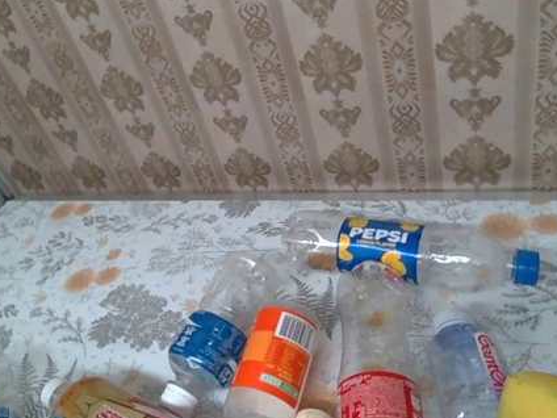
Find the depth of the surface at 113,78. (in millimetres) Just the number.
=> 652
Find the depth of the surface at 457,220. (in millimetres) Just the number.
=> 562
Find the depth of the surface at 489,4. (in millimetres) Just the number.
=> 474
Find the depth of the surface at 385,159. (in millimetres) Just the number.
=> 620
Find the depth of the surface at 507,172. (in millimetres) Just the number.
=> 586
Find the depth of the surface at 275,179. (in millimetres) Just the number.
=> 692
